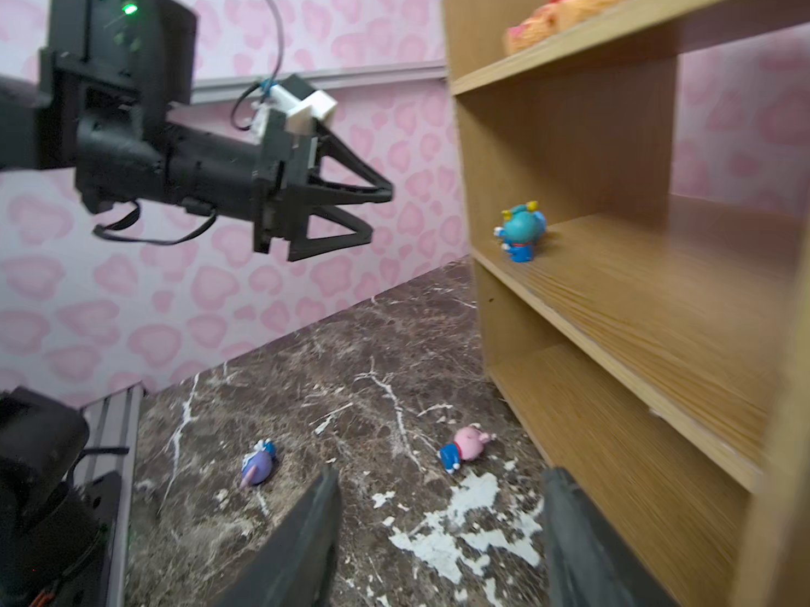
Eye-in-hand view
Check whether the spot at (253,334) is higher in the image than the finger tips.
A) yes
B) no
A) yes

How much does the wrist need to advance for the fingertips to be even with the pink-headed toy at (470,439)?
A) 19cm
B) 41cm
A) 19cm

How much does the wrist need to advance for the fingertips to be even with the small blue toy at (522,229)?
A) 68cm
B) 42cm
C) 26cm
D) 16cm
C) 26cm

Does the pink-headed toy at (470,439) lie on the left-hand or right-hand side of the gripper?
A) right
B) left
A) right

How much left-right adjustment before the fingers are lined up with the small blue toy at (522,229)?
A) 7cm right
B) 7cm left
A) 7cm right

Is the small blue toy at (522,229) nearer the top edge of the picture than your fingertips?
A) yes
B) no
A) yes

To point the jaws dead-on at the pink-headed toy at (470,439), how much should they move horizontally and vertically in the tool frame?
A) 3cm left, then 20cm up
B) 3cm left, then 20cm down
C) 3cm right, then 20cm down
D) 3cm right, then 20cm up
C) 3cm right, then 20cm down

